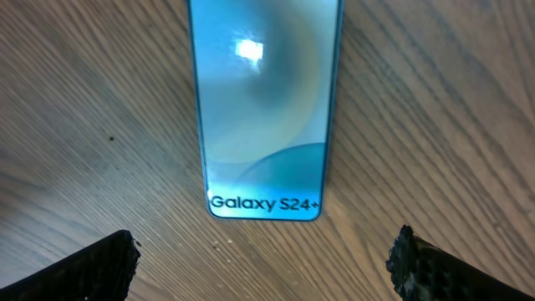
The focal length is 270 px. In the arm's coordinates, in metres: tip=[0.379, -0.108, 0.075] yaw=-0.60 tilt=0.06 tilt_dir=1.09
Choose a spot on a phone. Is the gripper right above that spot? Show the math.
Phone: pixel (266, 41)
Going straight down, the gripper lands at: (268, 158)
Gap right in the picture ~ -0.001 m
Gap up in the picture ~ 0.066 m
Picture right, in the arm's axes = (cos(yaw), sin(yaw)) = (cos(-0.60), sin(-0.60)) = (0.825, -0.565)
Picture up, in the arm's axes = (-sin(yaw), cos(yaw)) = (0.565, 0.825)
Move = gap right * picture right + gap up * picture up = -0.001 * (0.825, -0.565) + 0.066 * (0.565, 0.825) = (0.036, 0.055) m
Goal = tip + move = (0.379, -0.108) + (0.036, 0.055) = (0.415, -0.053) m
Length of the move = sqrt(0.036**2 + 0.055**2) = 0.066 m
Lined up (within 0.02 m)? 0.066 >= 0.02, so no
